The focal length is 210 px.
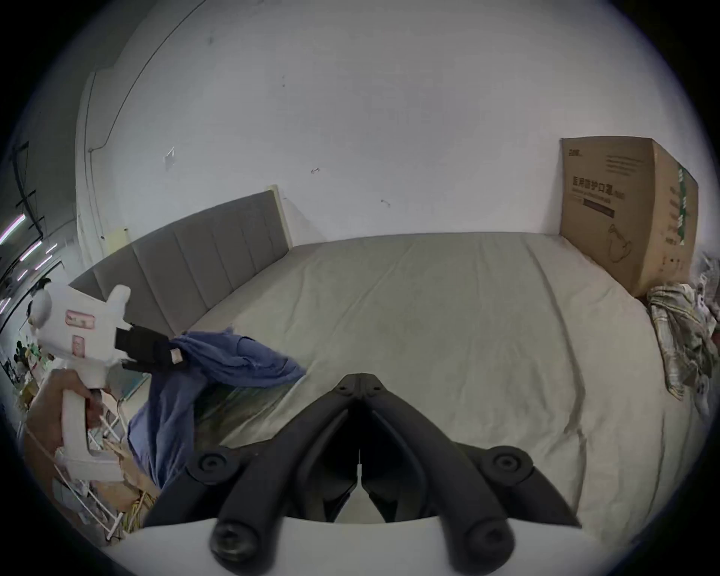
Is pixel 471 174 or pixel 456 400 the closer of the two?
pixel 456 400

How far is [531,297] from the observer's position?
0.41 meters

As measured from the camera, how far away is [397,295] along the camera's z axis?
0.54 metres

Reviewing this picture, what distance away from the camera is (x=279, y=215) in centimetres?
108.6

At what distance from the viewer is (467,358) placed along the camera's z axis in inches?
12.72

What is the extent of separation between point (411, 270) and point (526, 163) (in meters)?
0.79

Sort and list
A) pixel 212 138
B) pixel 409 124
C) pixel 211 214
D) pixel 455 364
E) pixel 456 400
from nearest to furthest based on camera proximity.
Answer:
pixel 456 400 < pixel 455 364 < pixel 211 214 < pixel 409 124 < pixel 212 138

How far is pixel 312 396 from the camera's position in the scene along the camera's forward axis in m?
0.31

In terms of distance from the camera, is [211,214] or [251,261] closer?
[211,214]

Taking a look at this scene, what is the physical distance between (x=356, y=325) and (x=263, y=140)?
1.16m

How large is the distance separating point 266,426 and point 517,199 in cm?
119.9

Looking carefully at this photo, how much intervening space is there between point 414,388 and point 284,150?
3.951 feet

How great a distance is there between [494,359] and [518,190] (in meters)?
0.89

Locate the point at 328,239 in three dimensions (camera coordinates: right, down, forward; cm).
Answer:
(-17.2, -26.8, 114.7)

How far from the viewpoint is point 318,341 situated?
0.43 m

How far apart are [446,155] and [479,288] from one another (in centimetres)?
66.0

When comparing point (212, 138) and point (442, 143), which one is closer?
point (442, 143)

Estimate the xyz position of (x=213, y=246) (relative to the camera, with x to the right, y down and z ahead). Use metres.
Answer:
(-0.570, -0.162, 0.692)

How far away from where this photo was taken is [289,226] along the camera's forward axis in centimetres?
116.8

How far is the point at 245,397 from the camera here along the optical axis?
1.049ft

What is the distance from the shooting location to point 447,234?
91.3cm

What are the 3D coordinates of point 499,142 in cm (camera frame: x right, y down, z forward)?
(62.2, -64.9, 66.7)

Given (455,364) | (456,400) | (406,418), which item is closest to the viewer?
(406,418)
